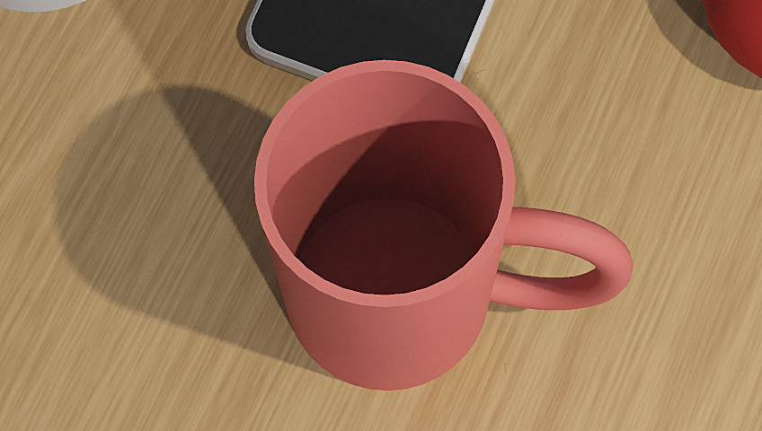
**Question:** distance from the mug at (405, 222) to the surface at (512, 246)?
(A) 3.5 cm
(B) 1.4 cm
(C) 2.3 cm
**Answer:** A

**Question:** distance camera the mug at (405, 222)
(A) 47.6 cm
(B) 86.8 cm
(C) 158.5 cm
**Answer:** A

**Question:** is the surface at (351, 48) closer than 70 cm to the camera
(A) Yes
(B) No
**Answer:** A

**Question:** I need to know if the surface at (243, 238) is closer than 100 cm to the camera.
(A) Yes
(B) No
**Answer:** A

